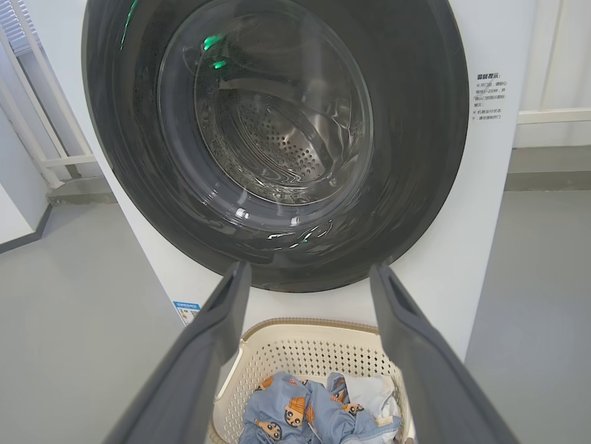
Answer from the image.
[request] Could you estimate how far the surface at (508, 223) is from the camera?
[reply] 87.0 cm
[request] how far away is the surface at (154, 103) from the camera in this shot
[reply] 40.0 cm
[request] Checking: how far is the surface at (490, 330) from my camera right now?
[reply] 57.8 cm
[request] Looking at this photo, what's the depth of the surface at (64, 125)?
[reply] 134.5 cm
